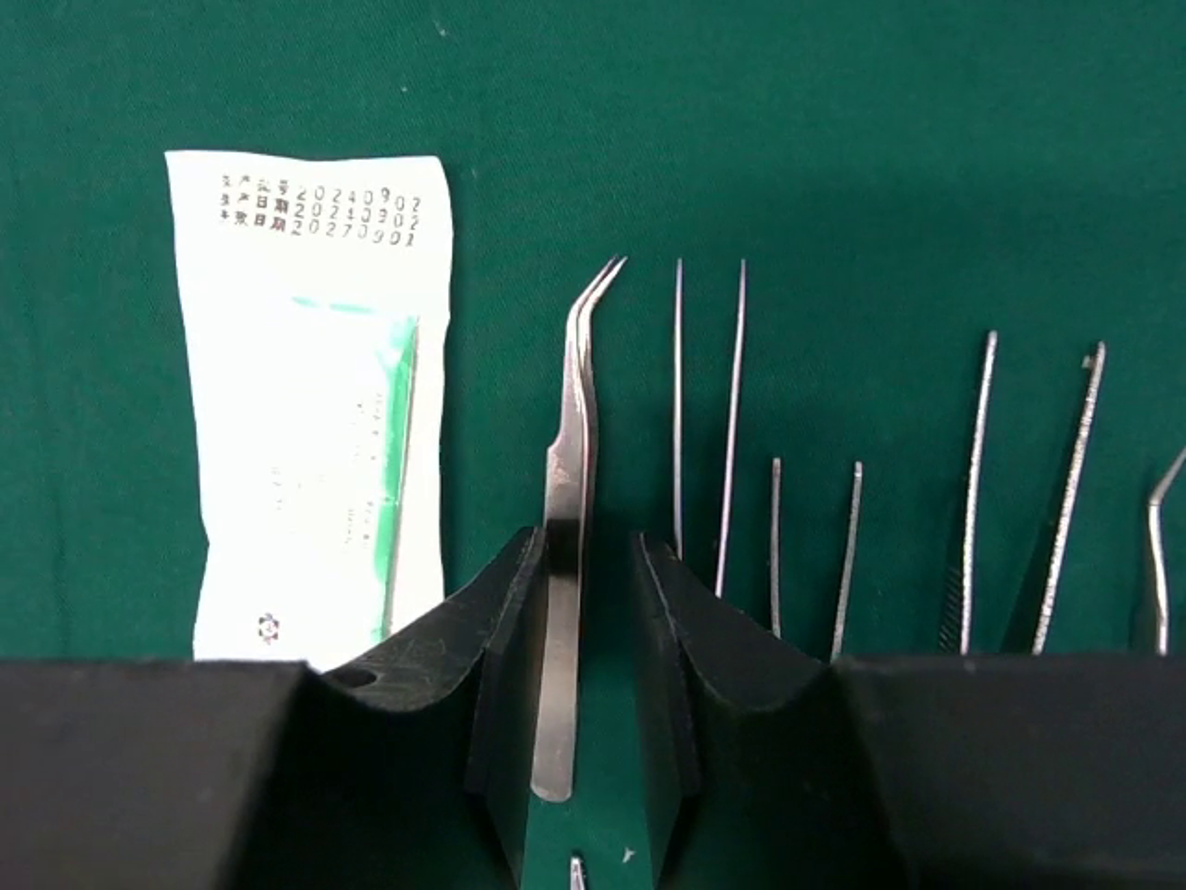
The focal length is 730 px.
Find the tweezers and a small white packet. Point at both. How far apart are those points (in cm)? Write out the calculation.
Tweezers: at (569, 483), depth ≈ 15.1 cm
Small white packet: at (315, 264), depth ≈ 14.9 cm
Gap across the image ≈ 6.9 cm
Depth gap = 15.1 − 14.9 = 0.2 cm
Total distance = √(gap across the image² + depth gap²) = √(6.9² + 0.2²) = 6.9 cm
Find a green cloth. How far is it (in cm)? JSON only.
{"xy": [933, 175], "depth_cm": 13.8}
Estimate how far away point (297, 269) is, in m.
0.15
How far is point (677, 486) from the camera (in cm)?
14.9
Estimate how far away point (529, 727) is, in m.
0.11
